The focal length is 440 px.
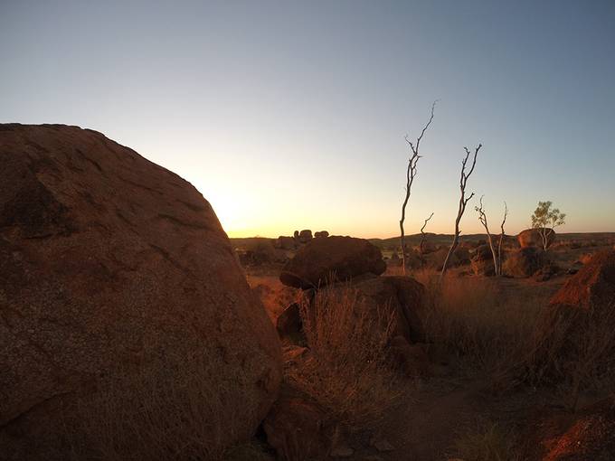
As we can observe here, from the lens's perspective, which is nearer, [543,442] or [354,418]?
[543,442]

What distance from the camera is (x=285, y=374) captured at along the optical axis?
465cm

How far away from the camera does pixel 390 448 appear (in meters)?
3.72

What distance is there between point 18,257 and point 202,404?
1.56 m

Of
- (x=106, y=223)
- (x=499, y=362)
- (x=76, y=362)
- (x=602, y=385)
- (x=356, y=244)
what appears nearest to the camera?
(x=76, y=362)

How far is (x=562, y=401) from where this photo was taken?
422 cm

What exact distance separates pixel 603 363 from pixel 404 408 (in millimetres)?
2177

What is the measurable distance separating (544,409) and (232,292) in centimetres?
286

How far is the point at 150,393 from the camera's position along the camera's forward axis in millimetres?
2990

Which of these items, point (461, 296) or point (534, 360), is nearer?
point (534, 360)

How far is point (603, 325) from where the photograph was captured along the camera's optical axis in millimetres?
4711

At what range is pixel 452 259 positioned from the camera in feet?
70.4

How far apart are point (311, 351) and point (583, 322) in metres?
3.12

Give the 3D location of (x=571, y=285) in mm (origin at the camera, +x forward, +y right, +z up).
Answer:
(5477, 3306, -686)

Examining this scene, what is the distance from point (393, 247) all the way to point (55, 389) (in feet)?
167

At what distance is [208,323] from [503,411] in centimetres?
313

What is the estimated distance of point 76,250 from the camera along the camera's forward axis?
3.12 meters

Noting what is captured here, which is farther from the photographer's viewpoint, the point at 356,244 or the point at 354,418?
the point at 356,244

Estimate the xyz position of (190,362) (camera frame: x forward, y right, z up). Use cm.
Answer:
(323, -87, -98)

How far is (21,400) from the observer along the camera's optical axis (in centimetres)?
270

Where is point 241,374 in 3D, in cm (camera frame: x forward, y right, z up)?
(341, -52, -113)

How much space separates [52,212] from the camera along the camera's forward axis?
312 cm

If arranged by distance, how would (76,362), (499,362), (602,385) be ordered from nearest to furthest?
1. (76,362)
2. (602,385)
3. (499,362)
